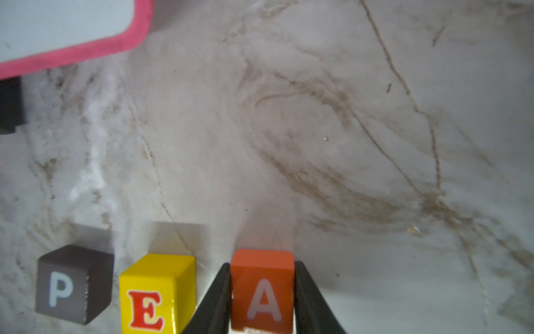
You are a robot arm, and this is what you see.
(1) Are the gripper fingertips closer than 2 inches to the block located at x=75, y=270?
Options: No | Yes
Solution: No
(2) Tell me the sideways distance I'd have to cover to line up with the yellow cube.
Options: right: 1.9 inches | left: 1.9 inches
Solution: left: 1.9 inches
